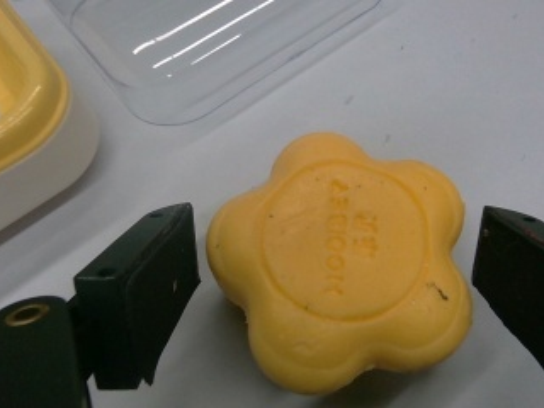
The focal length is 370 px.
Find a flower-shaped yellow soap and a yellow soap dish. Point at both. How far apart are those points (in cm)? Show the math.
Flower-shaped yellow soap: pixel (330, 242), depth ≈ 8.0 cm
Yellow soap dish: pixel (17, 130), depth ≈ 9.6 cm
Offset in the image plane ≈ 8.6 cm
Depth offset = 9.6 - 8.0 = 1.6 cm
Distance = sqrt(offset in the image plane^2 + depth offset^2) = sqrt(8.6^2 + 1.6^2) = 8.7 cm
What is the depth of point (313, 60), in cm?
15.0
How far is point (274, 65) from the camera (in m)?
0.149
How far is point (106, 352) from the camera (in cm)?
6.3
